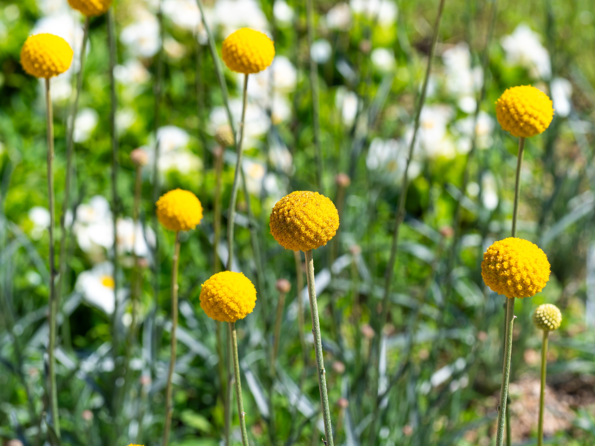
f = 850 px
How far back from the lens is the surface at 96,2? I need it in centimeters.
It's roughly 41.2 centimetres from the lens.

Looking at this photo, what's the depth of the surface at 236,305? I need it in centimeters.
34.4 centimetres, roughly.

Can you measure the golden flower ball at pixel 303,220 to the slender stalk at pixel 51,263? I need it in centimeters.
roughly 16.5 centimetres

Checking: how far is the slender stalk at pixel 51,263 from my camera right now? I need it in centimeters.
About 42.9 centimetres from the camera.

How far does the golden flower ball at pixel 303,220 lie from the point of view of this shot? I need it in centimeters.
Roughly 32.7 centimetres.

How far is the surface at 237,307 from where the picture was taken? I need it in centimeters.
34.5 centimetres.

